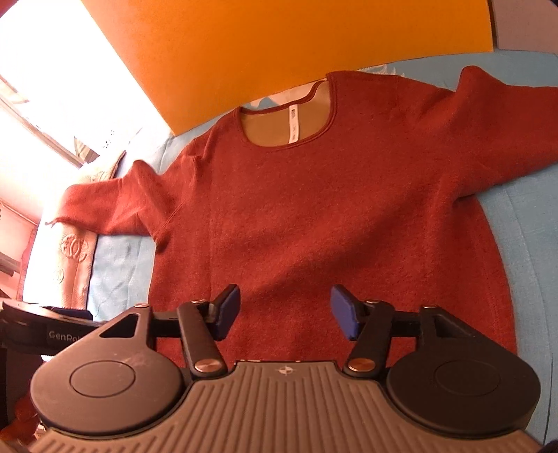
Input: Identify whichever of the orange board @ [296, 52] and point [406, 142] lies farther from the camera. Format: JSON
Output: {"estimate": "orange board @ [296, 52]"}
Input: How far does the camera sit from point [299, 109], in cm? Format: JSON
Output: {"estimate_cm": 34.5}
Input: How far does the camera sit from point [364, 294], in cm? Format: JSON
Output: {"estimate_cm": 20.7}
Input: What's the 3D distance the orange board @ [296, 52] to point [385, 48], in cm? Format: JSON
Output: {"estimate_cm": 13.8}
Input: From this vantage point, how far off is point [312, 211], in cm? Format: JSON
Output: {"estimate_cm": 26.8}
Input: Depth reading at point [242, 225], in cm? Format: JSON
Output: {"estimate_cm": 29.5}
